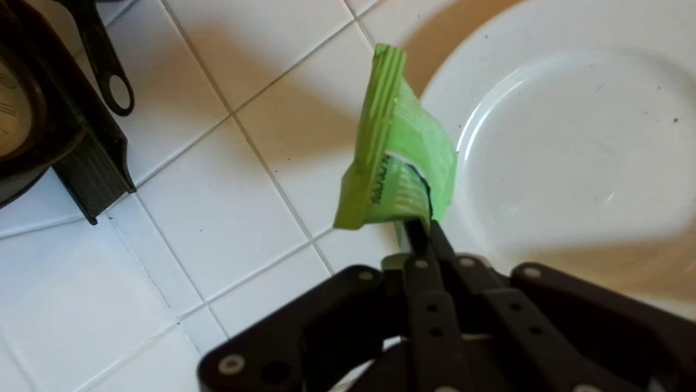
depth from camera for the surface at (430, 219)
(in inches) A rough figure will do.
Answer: 6
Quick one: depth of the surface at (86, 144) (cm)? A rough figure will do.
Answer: 30
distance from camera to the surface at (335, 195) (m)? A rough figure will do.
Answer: 0.29
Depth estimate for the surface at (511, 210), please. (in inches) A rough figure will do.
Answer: 10
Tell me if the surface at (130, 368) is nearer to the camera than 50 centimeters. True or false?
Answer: True.
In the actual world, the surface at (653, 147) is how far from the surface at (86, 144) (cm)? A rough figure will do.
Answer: 38
